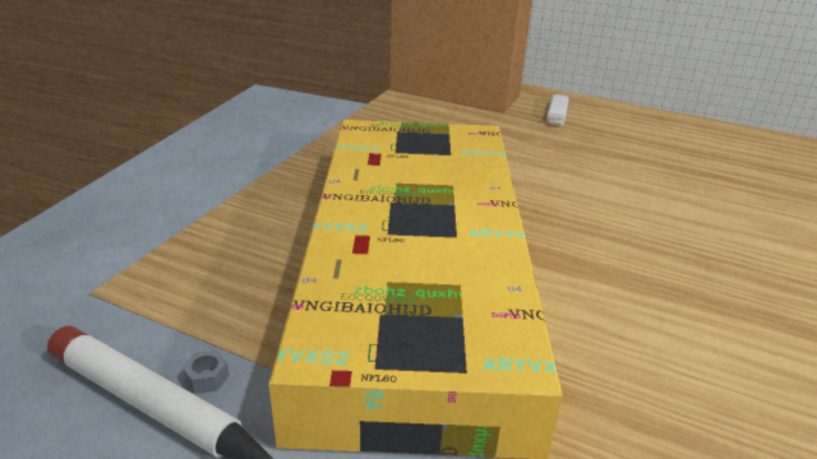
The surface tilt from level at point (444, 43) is 90 deg.
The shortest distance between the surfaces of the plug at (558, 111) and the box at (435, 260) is 7.9 cm.
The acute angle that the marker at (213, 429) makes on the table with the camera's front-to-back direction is 61 deg.
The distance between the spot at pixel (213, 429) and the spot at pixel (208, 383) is 2.7 cm.
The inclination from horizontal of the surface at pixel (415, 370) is 0 deg.
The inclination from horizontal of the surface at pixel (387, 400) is 90 deg.
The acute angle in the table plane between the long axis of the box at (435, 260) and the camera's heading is 0 deg.
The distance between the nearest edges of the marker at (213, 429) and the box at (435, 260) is 0.5 cm.
